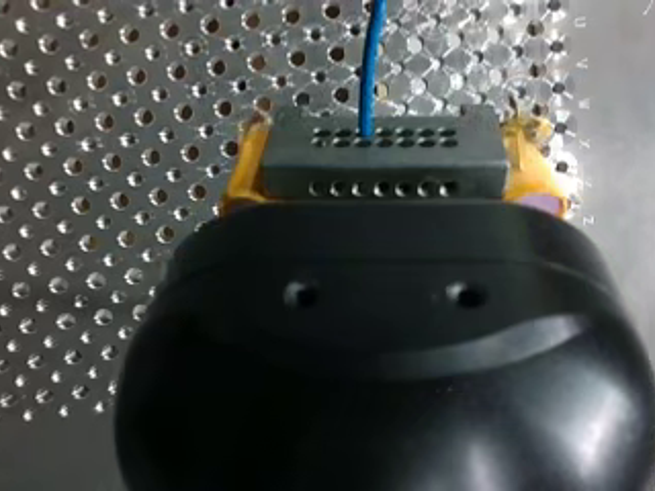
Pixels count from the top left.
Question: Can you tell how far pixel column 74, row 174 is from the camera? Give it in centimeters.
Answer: 32.4 centimeters

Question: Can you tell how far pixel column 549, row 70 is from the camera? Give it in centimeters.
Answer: 30.8 centimeters

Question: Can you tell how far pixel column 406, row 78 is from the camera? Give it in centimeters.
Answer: 31.0 centimeters

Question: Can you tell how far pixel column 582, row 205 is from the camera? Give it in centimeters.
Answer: 31.9 centimeters

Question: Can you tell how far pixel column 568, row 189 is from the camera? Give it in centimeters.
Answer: 31.8 centimeters

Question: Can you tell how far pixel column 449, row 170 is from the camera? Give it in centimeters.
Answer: 11.7 centimeters

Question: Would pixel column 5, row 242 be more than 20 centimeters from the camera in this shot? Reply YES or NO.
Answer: YES

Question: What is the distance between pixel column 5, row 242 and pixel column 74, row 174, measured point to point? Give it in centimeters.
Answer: 5.2 centimeters

